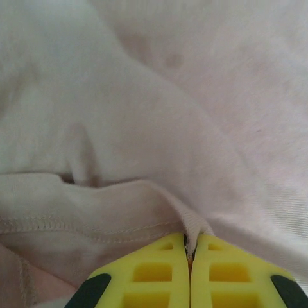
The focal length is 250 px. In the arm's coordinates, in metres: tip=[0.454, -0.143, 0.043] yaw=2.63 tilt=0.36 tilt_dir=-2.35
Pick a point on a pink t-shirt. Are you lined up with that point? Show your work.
Pink t-shirt: pixel (263, 115)
Going straight down, the gripper lands at: (187, 232)
Offset right in the picture: about 0.035 m
Offset up in the picture: about 0.050 m
Picture right, in the arm's axes = (cos(yaw), sin(yaw)) = (cos(2.63), sin(2.63)) = (-0.872, 0.490)
Picture up, in the arm's axes = (-sin(yaw), cos(yaw)) = (-0.490, -0.872)
Move = offset right * picture right + offset up * picture up = 0.035 * (-0.872, 0.490) + 0.050 * (-0.490, -0.872) = (-0.055, -0.026) m
New position = tip + move = (0.454, -0.143) + (-0.055, -0.026) = (0.399, -0.169) m
Distance to move = sqrt((-0.055)^2 + (-0.026)^2) = 0.061 m
Lined up (within 0.02 m)? 0.061 >= 0.02, so no
